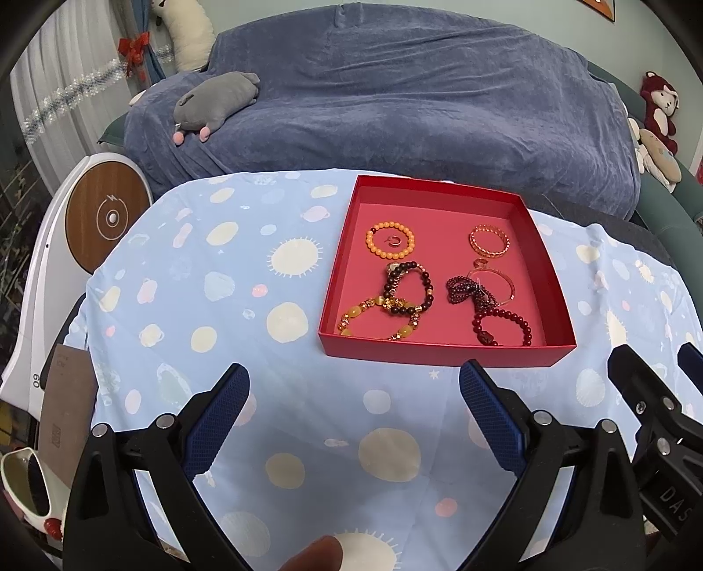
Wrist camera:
Let me know the depth of the blue-grey cover at <395, 96>. I need it in m. Answer in JSON.
Answer:
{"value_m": 0.885}
How far away does the shallow red box at <444, 355> sit from the point where this was shot? I need it in m. Answer in JSON.
Answer:
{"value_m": 0.214}
Relative to the camera, is the surface at <285, 62> nearer than the grey plush at <215, 102>? Answer in JSON.
Answer:
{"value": false}
dist the gold openwork cuff at <488, 239> to the grey plush at <215, 102>? I need it in m. Answer in JSON.
Answer:
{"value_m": 1.061}
I need to know: is the gold openwork cuff at <488, 239> nearer the camera than the surface at <505, 342> is? Answer in JSON.
Answer:
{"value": false}
When you look at this photo, can you tell me which of the two, the surface at <165, 260> or the surface at <153, 171>, is positioned farther away from the camera that took it? Answer in JSON.
Answer:
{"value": "surface at <153, 171>"}
For this image, determine the depth of the surface at <319, 389>. I need it in m. Answer in JSON.
Answer:
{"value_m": 0.230}
Depth of the surface at <440, 262> from the viewer? I need it in m. Answer in JSON.
Answer:
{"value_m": 0.313}
